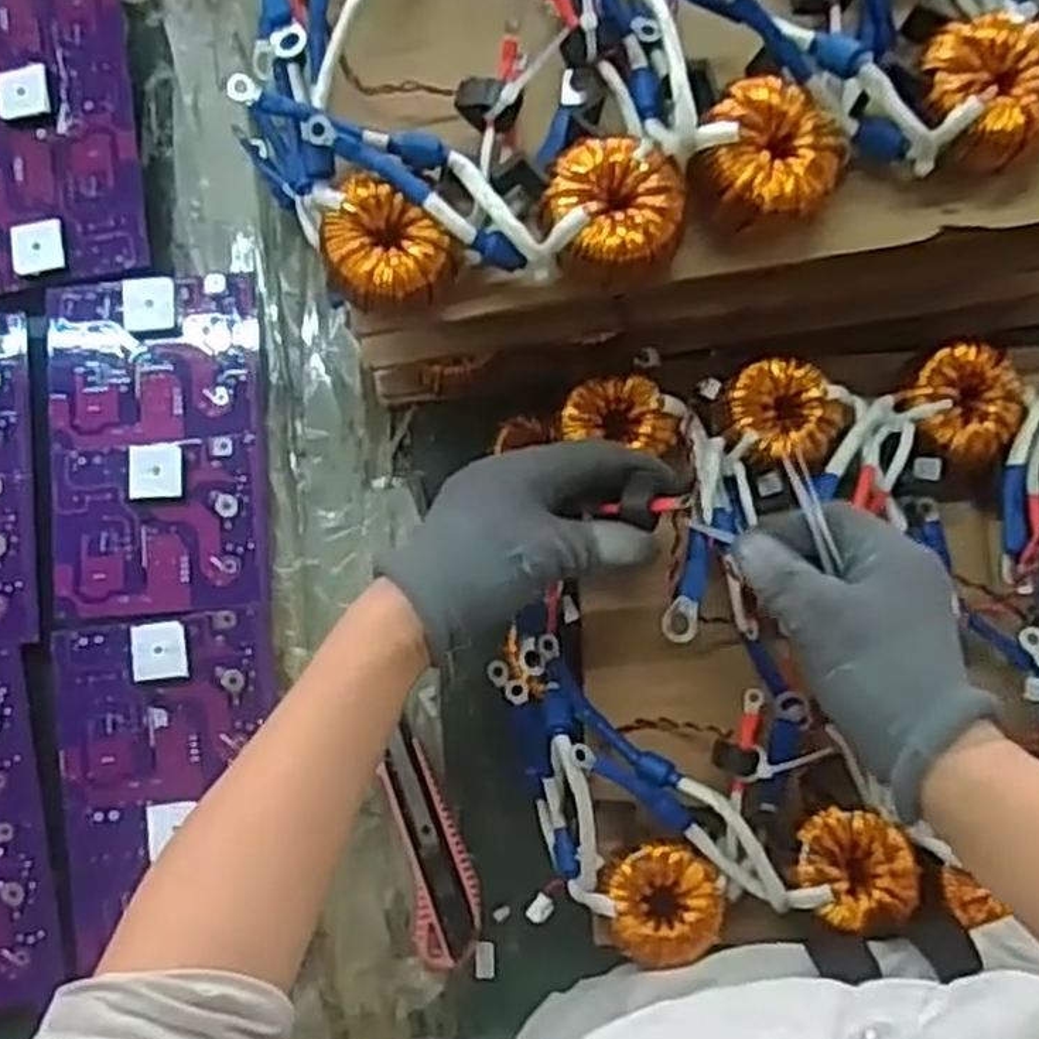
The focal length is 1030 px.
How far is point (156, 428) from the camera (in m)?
0.594
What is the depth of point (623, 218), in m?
0.439
